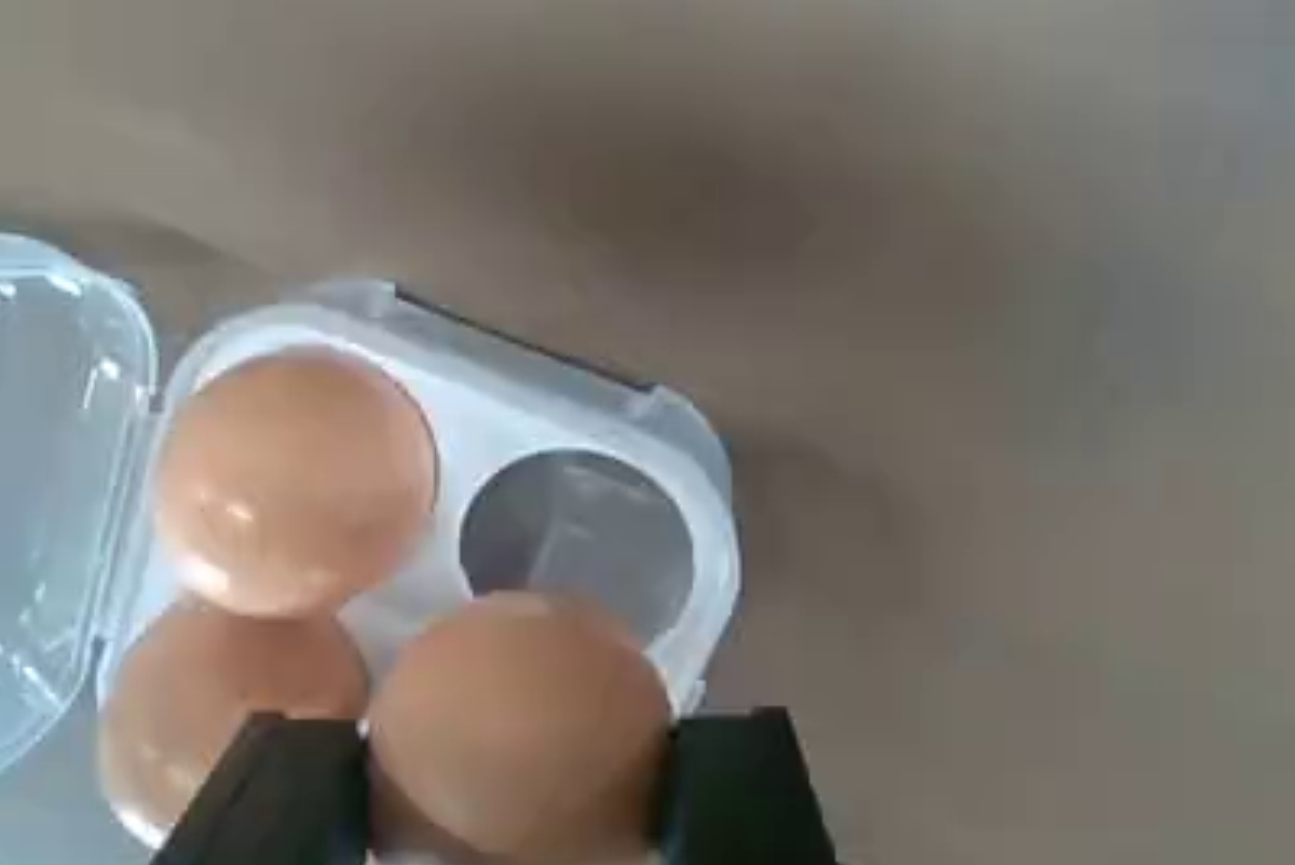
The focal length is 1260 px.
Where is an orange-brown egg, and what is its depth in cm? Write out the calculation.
Location: (205, 665)
Edges: (98, 766), (331, 620)
Span in pixels = √((331 − 98)² + (766 − 620)²) = 275 px
True span ≈ 4.5 cm
Distance from the camera = focal length × true span ÷ span in pixels = 1260 × 4.5 ÷ 275 = 20.6 cm
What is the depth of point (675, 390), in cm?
23.6
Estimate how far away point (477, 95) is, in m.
0.225
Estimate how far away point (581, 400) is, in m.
0.213
